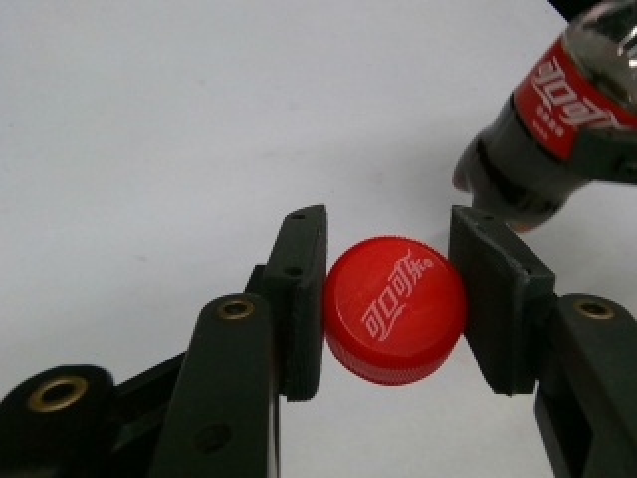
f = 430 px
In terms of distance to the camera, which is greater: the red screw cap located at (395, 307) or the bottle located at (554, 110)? The bottle
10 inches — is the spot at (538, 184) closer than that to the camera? Yes
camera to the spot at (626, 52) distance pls 6.4 inches
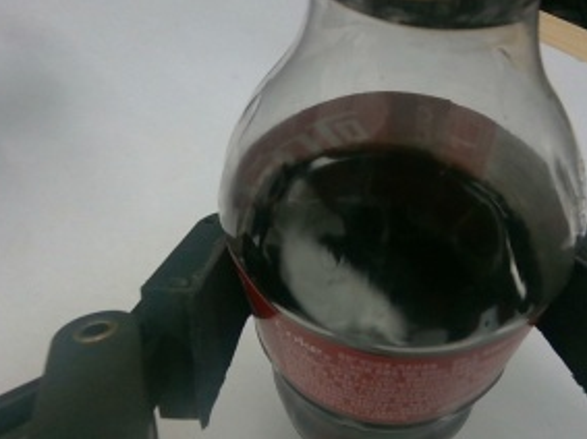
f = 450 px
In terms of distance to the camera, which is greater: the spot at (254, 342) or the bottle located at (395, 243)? The spot at (254, 342)
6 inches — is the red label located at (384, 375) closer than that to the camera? Yes
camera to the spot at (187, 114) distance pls 12.3 inches
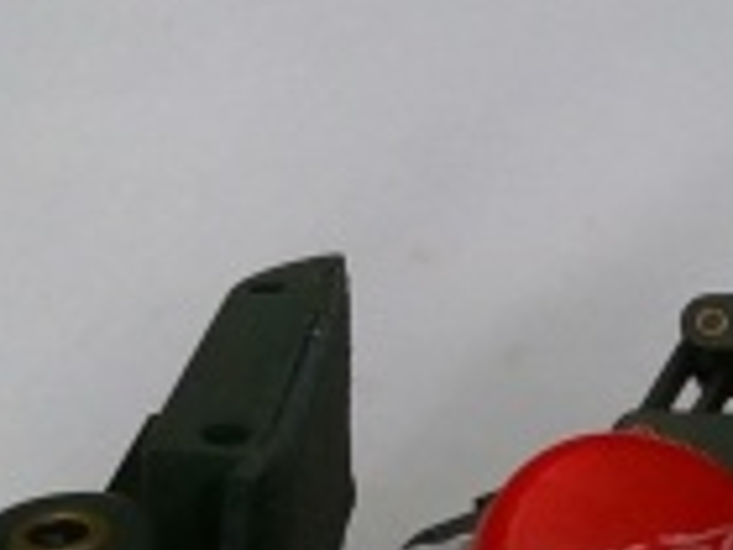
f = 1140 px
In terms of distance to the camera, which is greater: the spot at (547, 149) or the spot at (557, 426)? The spot at (547, 149)
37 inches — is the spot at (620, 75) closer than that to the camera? Yes
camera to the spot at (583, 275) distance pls 13.8 inches
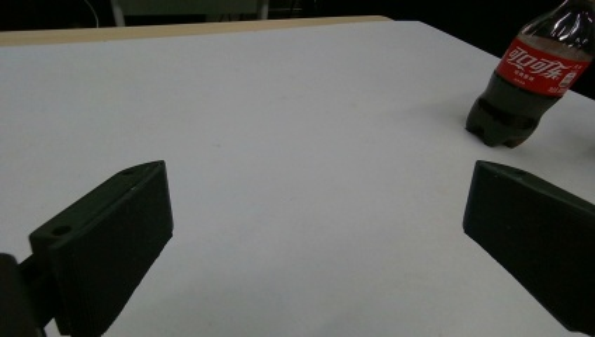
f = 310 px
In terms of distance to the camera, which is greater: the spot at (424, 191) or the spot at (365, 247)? The spot at (424, 191)
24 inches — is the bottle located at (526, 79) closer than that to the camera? Yes
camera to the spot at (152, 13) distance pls 59.1 inches
